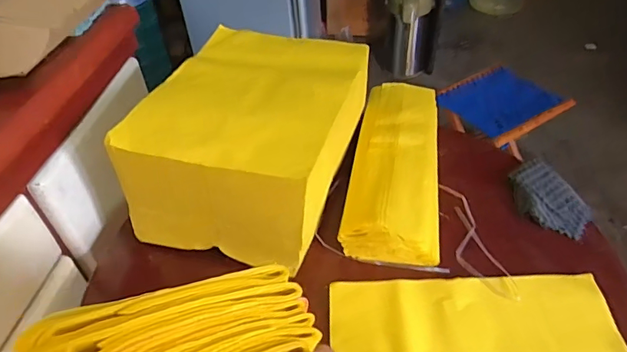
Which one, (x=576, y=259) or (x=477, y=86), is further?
(x=477, y=86)

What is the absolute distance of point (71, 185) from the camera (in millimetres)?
690

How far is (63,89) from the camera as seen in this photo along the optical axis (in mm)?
654

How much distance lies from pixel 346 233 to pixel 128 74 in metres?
0.49

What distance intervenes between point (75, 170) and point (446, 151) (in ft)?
1.99

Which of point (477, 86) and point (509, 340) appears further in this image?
point (477, 86)

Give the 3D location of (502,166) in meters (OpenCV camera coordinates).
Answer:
(0.318, -0.015, 0.782)

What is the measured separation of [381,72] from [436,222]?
1361 mm

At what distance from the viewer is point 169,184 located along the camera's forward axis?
1.956 feet

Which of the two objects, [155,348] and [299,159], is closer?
[155,348]

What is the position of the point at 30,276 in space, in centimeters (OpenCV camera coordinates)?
(-38.6, 13.8, 63.3)

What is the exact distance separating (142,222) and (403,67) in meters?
1.49

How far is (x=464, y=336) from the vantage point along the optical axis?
584 millimetres

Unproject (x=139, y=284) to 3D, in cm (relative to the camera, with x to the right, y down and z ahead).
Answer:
(-25.8, 16.1, 68.9)

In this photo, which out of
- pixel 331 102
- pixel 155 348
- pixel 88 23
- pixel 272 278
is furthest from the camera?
pixel 88 23

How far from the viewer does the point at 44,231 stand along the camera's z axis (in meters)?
0.66

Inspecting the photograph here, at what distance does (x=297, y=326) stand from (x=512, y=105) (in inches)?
47.37

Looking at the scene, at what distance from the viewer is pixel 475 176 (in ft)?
2.52

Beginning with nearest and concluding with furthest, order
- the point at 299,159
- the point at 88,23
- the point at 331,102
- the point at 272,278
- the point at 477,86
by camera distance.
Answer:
the point at 272,278
the point at 299,159
the point at 331,102
the point at 88,23
the point at 477,86

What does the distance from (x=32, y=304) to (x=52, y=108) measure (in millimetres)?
272

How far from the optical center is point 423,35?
1840 millimetres

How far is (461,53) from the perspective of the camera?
1910 millimetres

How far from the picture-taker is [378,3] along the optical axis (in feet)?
6.12
